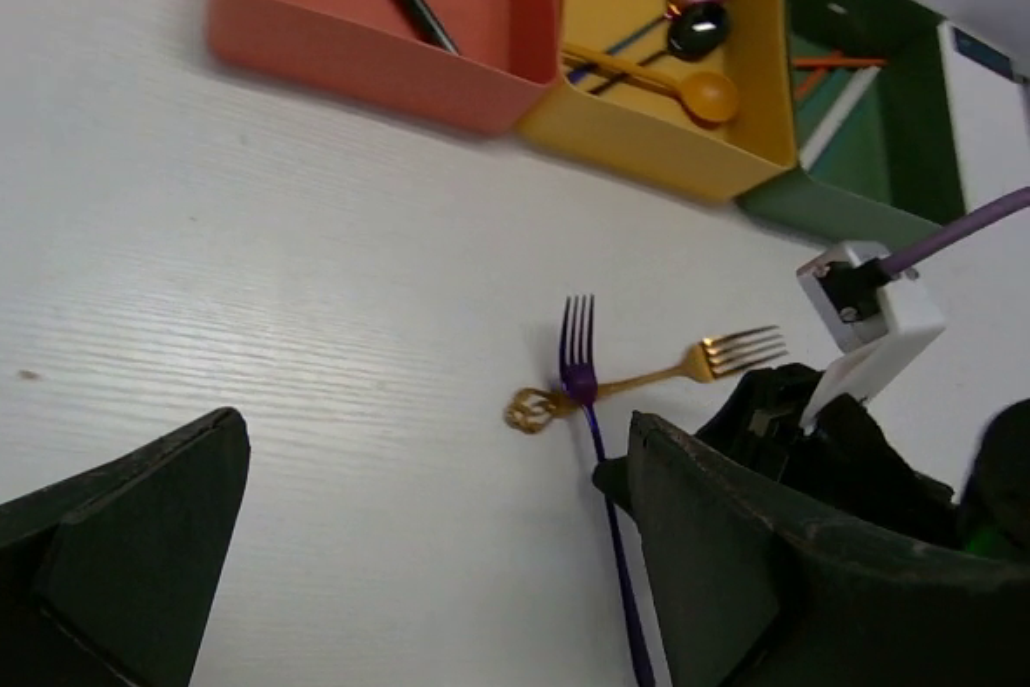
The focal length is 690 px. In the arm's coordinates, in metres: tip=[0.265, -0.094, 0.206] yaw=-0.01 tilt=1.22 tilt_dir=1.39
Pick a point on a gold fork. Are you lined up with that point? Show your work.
Gold fork: at (729, 354)
Going straight down, the gripper lands at: (273, 492)
Offset right in the image ≈ 0.288 m
Offset up in the image ≈ 0.101 m
Image right, in the arm's axes = (cos(yaw), sin(yaw)) = (cos(-0.01), sin(-0.01)) = (1.000, -0.010)
Image up, in the arm's axes = (-sin(yaw), cos(yaw)) = (0.010, 1.000)
Move = offset right * image right + offset up * image up = 0.288 * (1.000, -0.010) + 0.101 * (0.010, 1.000) = (0.289, 0.098) m
Goal = tip + move = (0.265, -0.094) + (0.289, 0.098) = (0.554, 0.004) m
Distance to move = sqrt(0.289^2 + 0.098^2) = 0.305 m
Lined up (within 0.02 m)? 0.305 >= 0.02, so no
